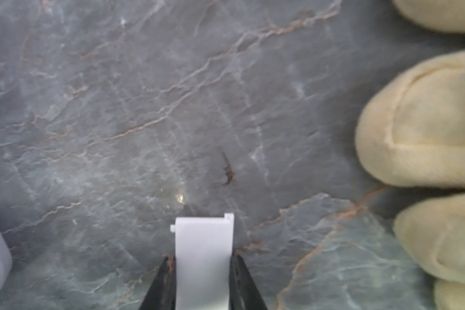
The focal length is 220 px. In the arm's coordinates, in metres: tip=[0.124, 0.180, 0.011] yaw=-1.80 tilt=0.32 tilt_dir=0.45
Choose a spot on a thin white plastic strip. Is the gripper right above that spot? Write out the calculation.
Thin white plastic strip: at (203, 235)
Going straight down, the gripper lands at: (201, 270)
Offset right in the picture: about 0.000 m
Offset up in the picture: about 0.016 m
Picture right, in the arm's axes = (cos(yaw), sin(yaw)) = (cos(-1.80), sin(-1.80)) = (-0.227, -0.974)
Picture up, in the arm's axes = (-sin(yaw), cos(yaw)) = (0.974, -0.227)
Move = offset right * picture right + offset up * picture up = 0.000 * (-0.227, -0.974) + 0.016 * (0.974, -0.227) = (0.016, -0.004) m
Target = tip + move = (0.124, 0.180) + (0.016, -0.004) = (0.140, 0.176) m
Length of the move = sqrt(0.016^2 + (-0.004)^2) = 0.016 m
Lined up (within 0.02 m)? 0.016 < 0.02, so yes
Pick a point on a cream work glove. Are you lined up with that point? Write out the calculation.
Cream work glove: at (431, 133)
Going straight down, the gripper lands at: (201, 270)
Offset right in the picture: about 0.066 m
Offset up in the picture: about 0.062 m
Picture right, in the arm's axes = (cos(yaw), sin(yaw)) = (cos(-1.80), sin(-1.80)) = (-0.227, -0.974)
Picture up, in the arm's axes = (-sin(yaw), cos(yaw)) = (0.974, -0.227)
Move = offset right * picture right + offset up * picture up = 0.066 * (-0.227, -0.974) + 0.062 * (0.974, -0.227) = (0.045, -0.078) m
Target = tip + move = (0.124, 0.180) + (0.045, -0.078) = (0.169, 0.102) m
Length of the move = sqrt(0.045^2 + (-0.078)^2) = 0.090 m
Lined up (within 0.02 m)? 0.090 >= 0.02, so no
